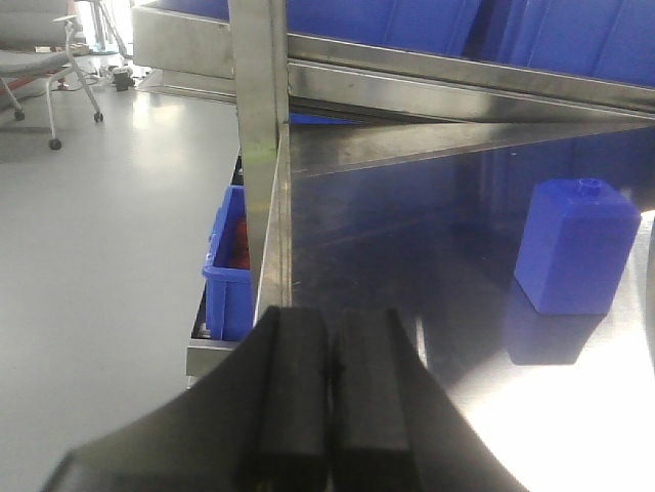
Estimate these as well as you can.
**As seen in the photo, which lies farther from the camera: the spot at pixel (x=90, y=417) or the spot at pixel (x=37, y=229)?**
The farther one is the spot at pixel (x=37, y=229).

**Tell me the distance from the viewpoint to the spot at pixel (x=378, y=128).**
I'd say 615 millimeters.

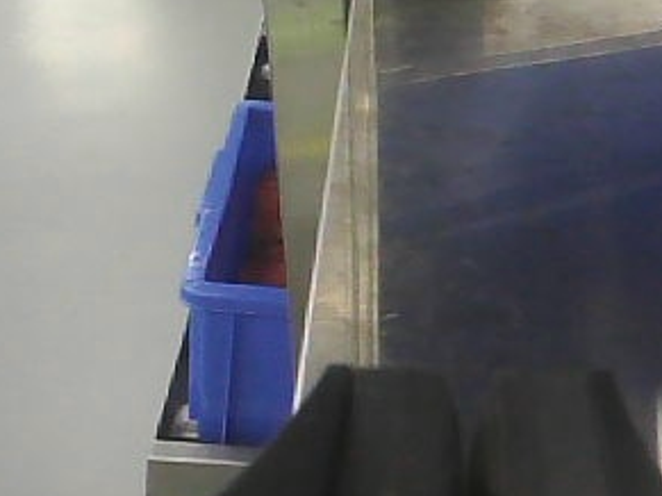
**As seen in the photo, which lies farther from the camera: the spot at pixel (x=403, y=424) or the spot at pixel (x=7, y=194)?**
The farther one is the spot at pixel (x=7, y=194).

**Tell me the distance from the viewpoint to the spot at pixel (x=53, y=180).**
I'd say 2118 millimeters.

